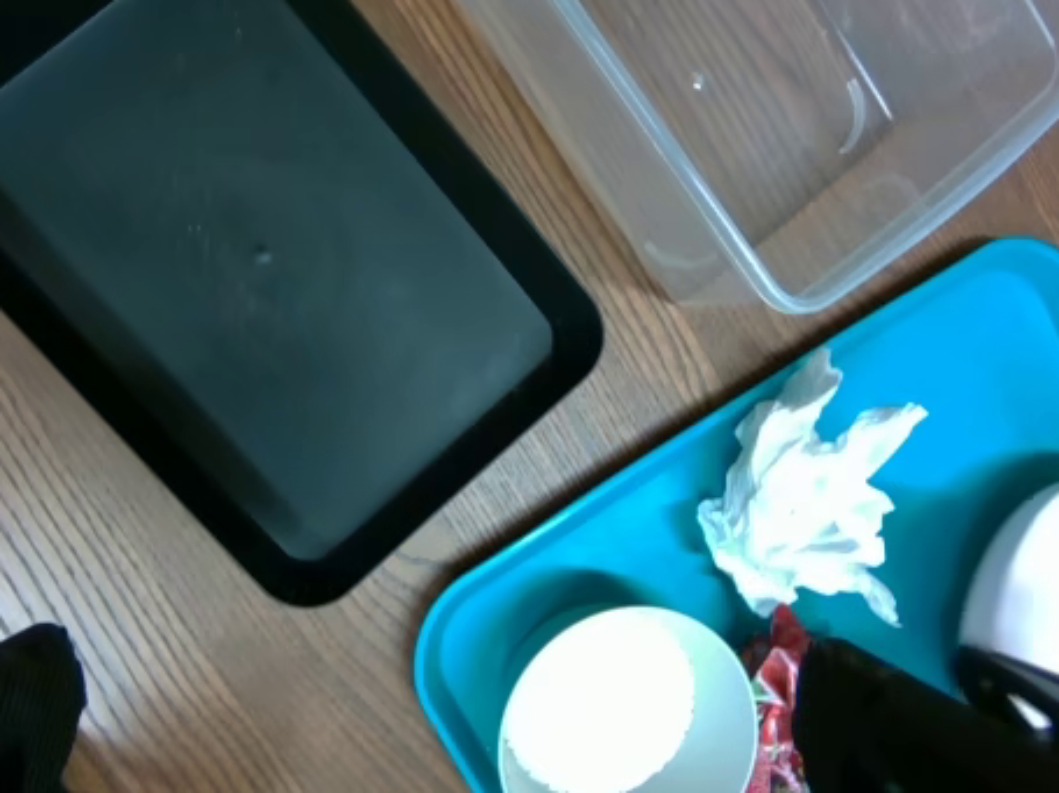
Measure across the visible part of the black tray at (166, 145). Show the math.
Real size ≈ 20.5 cm
Edge pixels: (68, 375), (401, 68)
Apparent size = sqrt((401 - 68)^2 + (375 - 68)^2) = 453 px
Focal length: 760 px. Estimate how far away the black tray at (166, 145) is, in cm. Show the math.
Depth = focal length * real size / apparent size = 760 * 20.5 / 453 = 34.4 cm
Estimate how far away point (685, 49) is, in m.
0.376
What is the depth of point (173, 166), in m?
0.338
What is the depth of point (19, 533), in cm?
33.1
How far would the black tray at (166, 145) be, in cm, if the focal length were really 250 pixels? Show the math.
Depth = focal length * real size / apparent size = 250 * 20.5 / 453 = 11.3 cm
